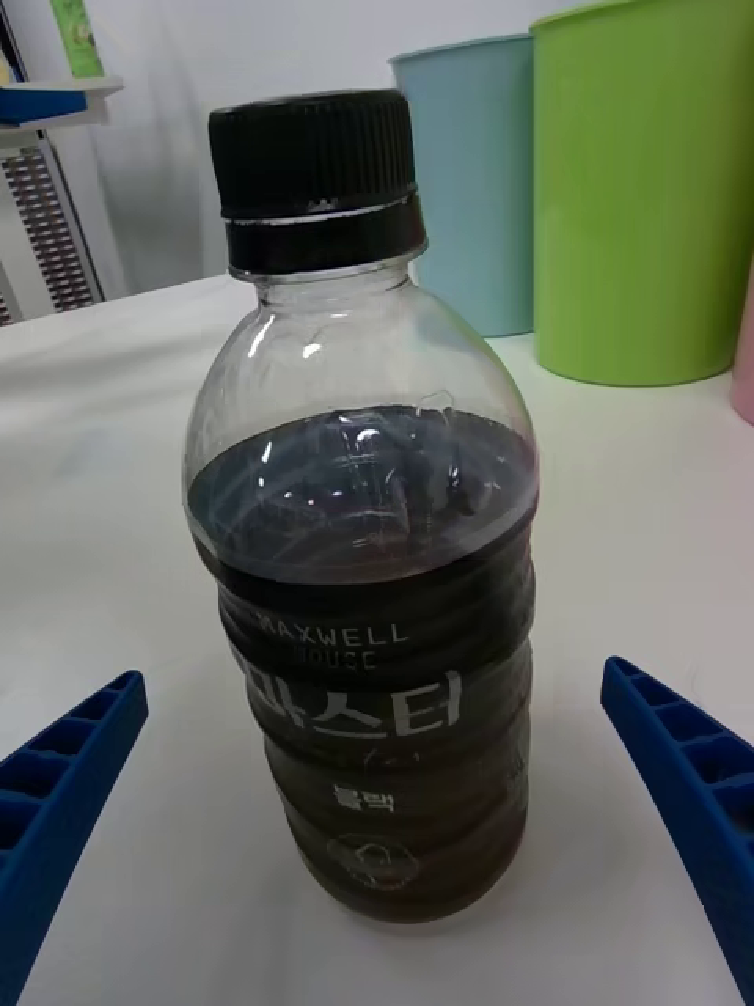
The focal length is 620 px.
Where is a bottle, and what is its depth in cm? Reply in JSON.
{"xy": [362, 500], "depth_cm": 9.5}
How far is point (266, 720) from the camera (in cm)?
12.9
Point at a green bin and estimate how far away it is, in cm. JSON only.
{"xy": [644, 145], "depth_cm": 35.3}
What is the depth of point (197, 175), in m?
1.429
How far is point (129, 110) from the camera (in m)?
1.680
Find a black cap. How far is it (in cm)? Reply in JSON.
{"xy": [338, 179], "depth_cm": 8.4}
